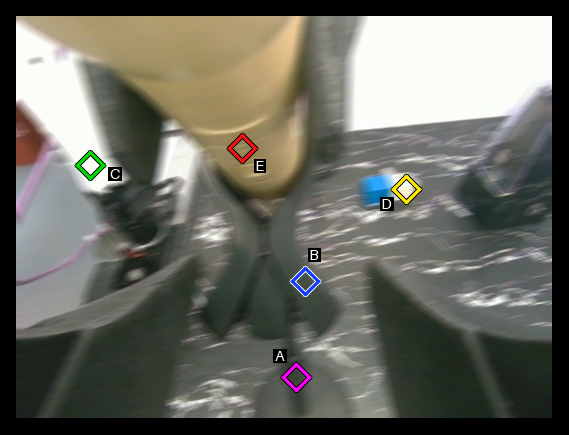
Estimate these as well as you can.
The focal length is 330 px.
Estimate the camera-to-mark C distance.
Its depth is about 401 mm.
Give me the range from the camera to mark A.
The camera is 268 mm from mark A.
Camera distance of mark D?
I'd estimate 533 mm.
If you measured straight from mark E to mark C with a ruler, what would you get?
Estimated: 398 mm.
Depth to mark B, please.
118 mm from the camera.
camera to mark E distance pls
Its depth is about 78 mm.
